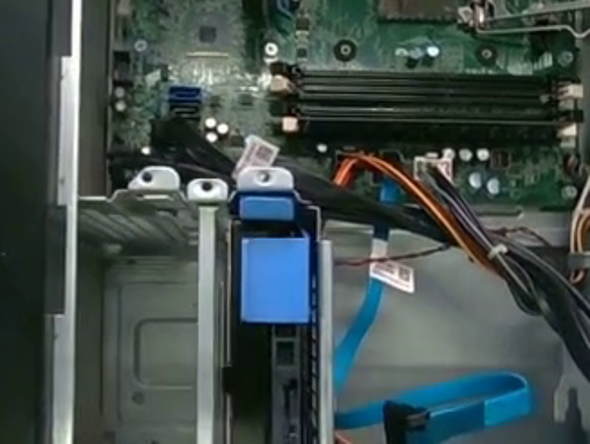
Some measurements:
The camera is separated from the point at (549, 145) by 0.377 meters.
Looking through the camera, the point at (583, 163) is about 0.376 meters away.
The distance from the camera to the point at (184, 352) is 0.368 meters.
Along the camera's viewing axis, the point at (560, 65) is 0.382 meters out.
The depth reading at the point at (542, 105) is 0.371 meters.
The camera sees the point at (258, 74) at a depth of 0.373 meters.
